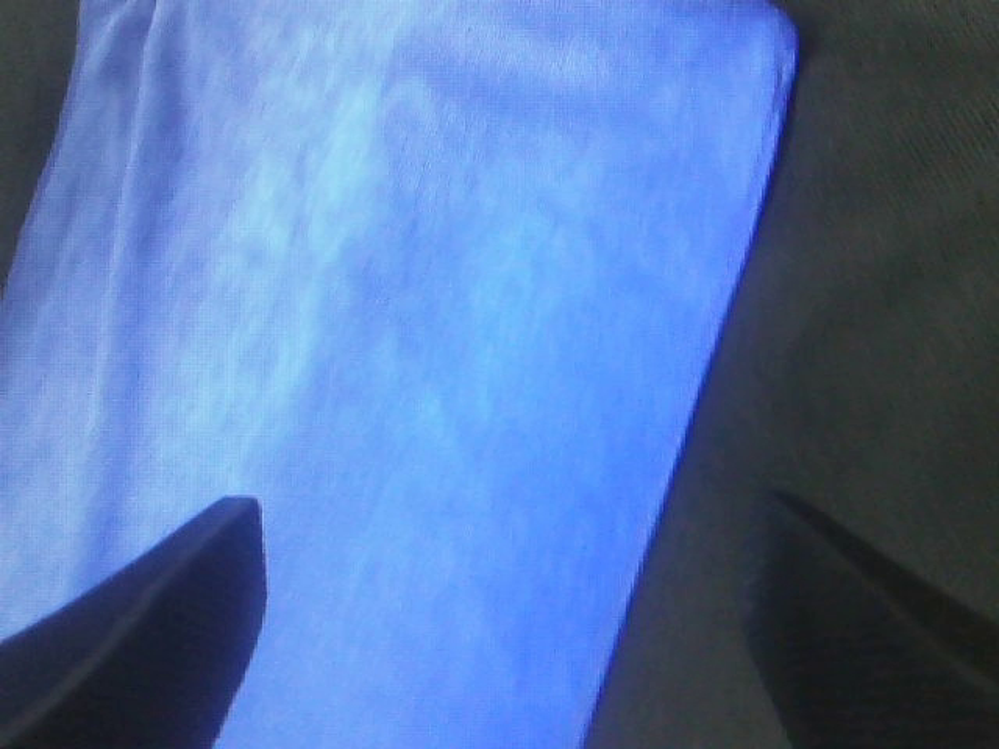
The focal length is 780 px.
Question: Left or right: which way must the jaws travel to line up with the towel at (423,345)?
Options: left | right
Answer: left

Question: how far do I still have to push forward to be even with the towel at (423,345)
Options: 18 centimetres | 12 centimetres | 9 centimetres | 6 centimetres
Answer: 18 centimetres

